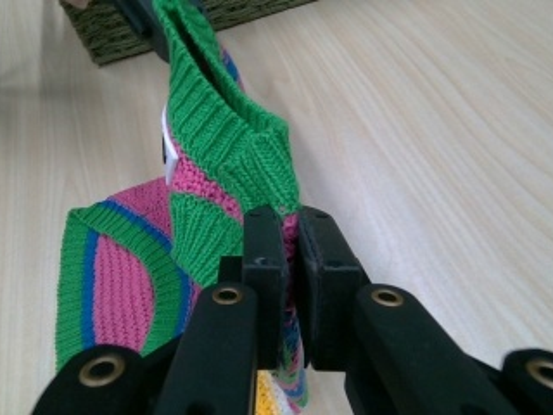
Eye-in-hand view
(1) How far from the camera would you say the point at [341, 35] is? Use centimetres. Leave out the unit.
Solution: 33.3
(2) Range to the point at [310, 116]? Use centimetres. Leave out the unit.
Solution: 28.8
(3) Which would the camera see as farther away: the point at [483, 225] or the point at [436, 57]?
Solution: point at [436, 57]
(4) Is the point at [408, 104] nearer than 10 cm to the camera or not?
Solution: nope
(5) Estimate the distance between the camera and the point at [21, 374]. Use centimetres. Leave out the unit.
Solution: 20.5
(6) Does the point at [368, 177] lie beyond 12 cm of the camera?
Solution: yep
